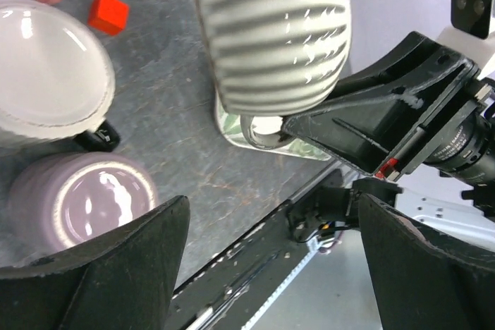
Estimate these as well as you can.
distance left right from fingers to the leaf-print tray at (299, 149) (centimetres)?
4.5 centimetres to the right
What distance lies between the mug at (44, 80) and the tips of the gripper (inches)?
about 6.2 inches
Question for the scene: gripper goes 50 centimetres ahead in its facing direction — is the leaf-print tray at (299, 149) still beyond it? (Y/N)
N
